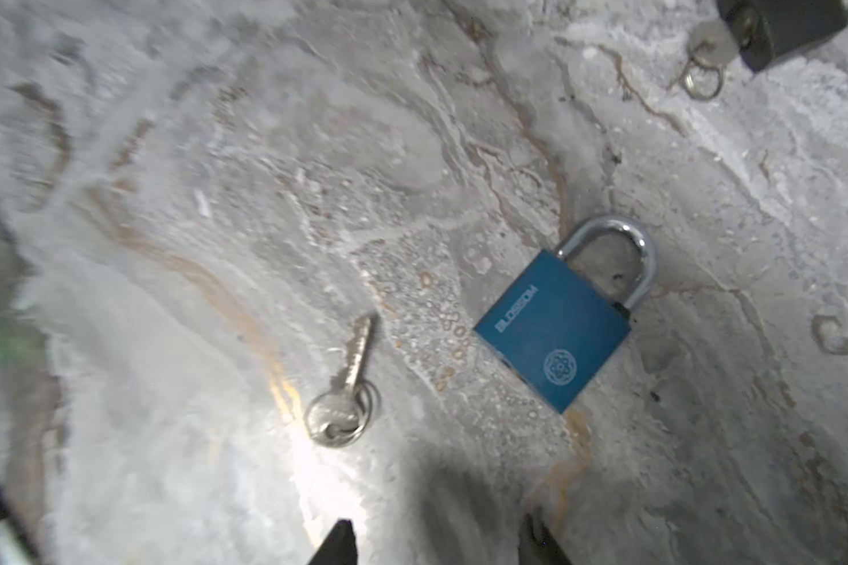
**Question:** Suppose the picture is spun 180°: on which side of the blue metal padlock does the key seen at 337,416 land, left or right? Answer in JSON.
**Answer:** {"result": "right"}

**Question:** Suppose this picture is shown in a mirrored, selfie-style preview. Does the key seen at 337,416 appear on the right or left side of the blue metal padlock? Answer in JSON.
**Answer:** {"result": "right"}

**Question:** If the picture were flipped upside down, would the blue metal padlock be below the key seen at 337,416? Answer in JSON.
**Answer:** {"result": "yes"}

